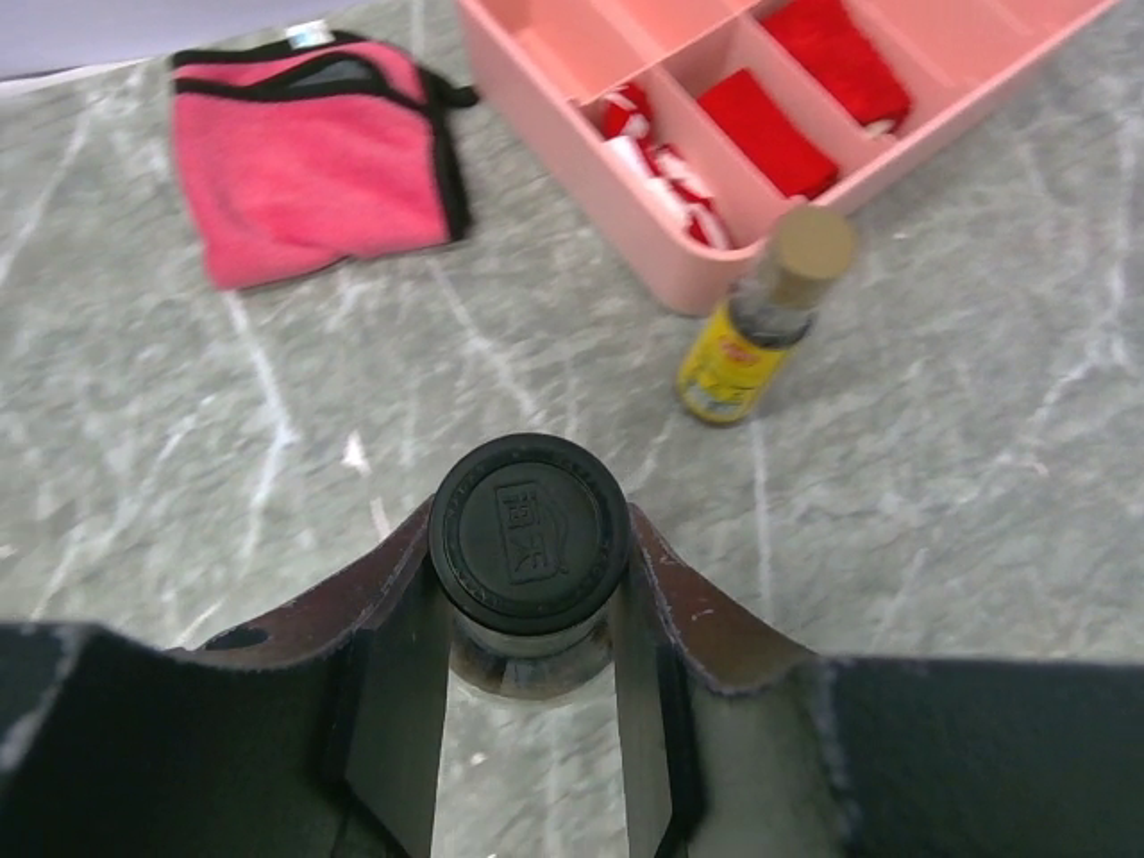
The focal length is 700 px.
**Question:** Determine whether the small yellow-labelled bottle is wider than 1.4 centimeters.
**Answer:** Yes

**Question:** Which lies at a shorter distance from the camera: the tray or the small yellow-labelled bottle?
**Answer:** The small yellow-labelled bottle

